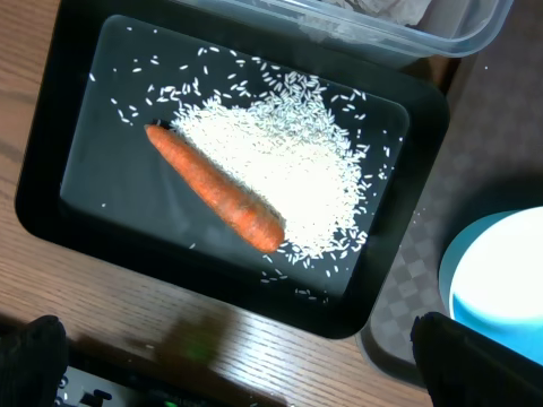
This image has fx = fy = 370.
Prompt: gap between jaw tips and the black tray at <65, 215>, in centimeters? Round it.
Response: 25 cm

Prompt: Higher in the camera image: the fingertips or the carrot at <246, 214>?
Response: The carrot at <246, 214>

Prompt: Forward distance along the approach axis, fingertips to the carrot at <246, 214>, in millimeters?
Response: 164 mm

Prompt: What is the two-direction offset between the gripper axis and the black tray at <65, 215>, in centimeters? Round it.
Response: Left 14 cm / down 7 cm

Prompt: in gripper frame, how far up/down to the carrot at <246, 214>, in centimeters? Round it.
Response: Down 5 cm

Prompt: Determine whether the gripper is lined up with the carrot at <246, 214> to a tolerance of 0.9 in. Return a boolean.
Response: False

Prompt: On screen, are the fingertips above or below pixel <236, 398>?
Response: Above

